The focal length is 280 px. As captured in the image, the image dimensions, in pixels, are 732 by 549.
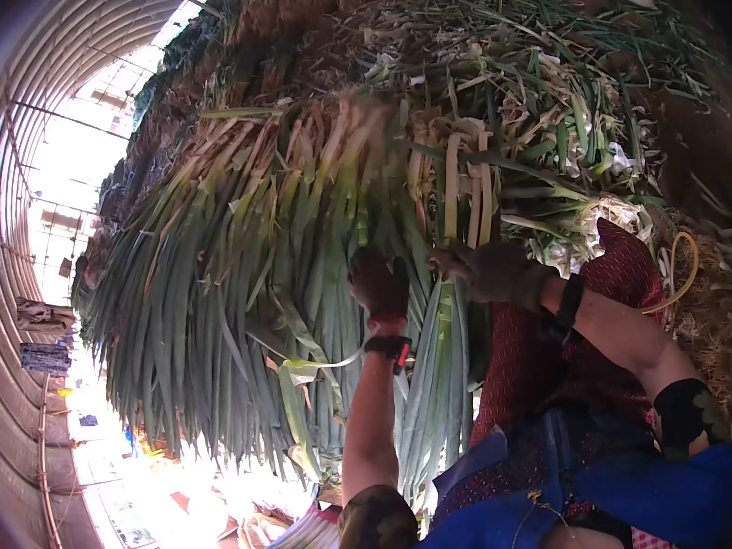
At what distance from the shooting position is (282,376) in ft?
1.579

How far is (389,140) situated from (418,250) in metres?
0.298

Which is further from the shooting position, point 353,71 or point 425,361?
point 353,71

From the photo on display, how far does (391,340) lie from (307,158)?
17.08 inches

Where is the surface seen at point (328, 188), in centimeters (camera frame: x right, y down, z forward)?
(-8.3, -19.0, 60.2)

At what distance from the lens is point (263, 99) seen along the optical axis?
1.541 metres

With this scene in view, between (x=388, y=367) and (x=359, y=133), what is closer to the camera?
(x=388, y=367)

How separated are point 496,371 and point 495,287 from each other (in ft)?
0.531

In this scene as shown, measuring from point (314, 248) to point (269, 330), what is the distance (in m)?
0.190

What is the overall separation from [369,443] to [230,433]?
0.413 meters

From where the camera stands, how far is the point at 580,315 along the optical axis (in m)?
0.261

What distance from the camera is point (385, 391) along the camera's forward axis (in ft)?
1.251

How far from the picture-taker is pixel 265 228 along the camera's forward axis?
58.0 centimetres

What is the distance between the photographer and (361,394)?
376mm

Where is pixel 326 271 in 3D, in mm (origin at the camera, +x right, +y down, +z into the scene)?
(-78, -5, 558)

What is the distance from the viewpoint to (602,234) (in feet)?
1.204

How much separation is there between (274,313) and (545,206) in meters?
0.760

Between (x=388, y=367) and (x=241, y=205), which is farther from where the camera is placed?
(x=241, y=205)

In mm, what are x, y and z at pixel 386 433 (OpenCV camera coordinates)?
(28, 219, 345)

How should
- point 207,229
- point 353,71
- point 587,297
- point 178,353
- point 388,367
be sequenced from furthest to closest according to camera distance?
point 353,71, point 207,229, point 178,353, point 388,367, point 587,297

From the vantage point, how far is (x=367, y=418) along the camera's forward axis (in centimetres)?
35.1

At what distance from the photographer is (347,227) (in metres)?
0.629

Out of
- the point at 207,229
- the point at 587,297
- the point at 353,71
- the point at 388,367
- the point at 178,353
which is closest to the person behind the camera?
the point at 587,297
